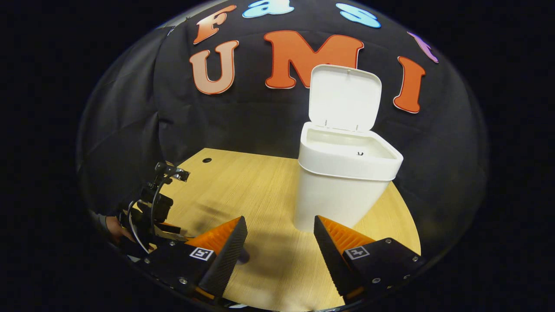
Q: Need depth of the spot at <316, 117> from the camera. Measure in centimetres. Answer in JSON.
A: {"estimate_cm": 33.7}
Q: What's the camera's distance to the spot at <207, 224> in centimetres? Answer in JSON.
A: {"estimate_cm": 30.9}
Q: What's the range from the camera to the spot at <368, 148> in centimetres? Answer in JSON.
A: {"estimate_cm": 29.4}
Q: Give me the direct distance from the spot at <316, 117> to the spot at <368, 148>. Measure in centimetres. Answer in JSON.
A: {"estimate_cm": 16.2}
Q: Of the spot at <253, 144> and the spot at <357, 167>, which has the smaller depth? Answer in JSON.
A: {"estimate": "spot at <357, 167>"}
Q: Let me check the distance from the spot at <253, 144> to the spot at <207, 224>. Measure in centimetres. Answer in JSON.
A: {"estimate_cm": 45.0}
